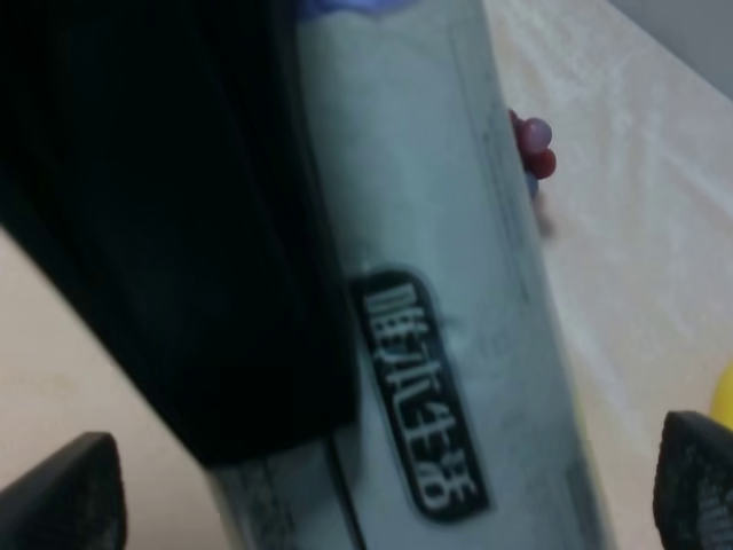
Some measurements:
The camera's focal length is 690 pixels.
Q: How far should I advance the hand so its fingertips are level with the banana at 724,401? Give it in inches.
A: 7.8 inches
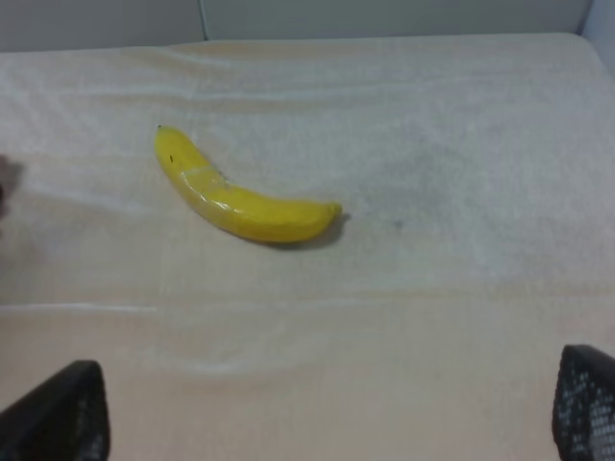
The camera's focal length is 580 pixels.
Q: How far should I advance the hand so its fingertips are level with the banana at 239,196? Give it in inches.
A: 12.8 inches
